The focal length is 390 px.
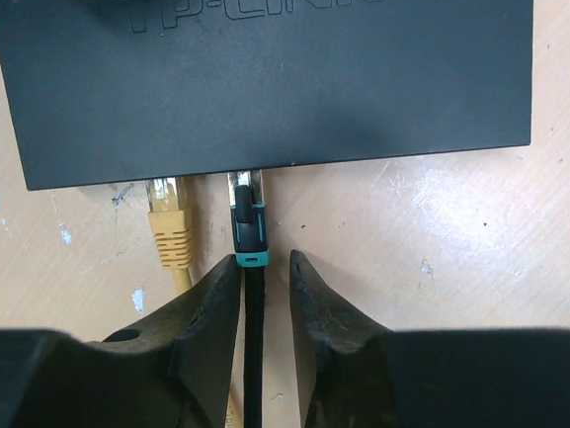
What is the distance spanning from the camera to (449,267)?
0.143 metres

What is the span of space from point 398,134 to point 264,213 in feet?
0.165

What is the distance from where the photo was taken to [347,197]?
5.57 inches

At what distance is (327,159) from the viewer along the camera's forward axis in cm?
11.6

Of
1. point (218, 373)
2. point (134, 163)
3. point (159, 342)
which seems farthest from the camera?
point (134, 163)

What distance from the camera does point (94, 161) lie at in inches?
4.78

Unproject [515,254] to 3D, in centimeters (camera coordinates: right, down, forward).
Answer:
(8.3, 1.5, 14.1)

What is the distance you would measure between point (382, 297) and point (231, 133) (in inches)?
3.24

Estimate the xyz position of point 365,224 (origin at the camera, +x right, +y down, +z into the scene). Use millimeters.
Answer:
(29, 4, 143)

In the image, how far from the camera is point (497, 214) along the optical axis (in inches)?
5.45

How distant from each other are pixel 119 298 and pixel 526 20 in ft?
0.543

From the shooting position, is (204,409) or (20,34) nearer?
(204,409)

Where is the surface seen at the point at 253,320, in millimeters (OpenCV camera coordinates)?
(-11, 38, 139)

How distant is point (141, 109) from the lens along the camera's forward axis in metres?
0.117

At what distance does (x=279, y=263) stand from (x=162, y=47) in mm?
83

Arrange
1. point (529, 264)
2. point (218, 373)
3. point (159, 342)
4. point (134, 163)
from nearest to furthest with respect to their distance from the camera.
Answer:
point (159, 342), point (218, 373), point (134, 163), point (529, 264)

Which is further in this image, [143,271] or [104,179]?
[143,271]

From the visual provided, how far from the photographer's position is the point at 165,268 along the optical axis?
137mm

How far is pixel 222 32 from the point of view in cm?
11.1

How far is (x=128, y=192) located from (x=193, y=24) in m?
0.068

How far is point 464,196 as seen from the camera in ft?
0.453

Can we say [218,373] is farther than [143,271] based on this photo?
No

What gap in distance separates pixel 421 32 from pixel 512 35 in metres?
0.024
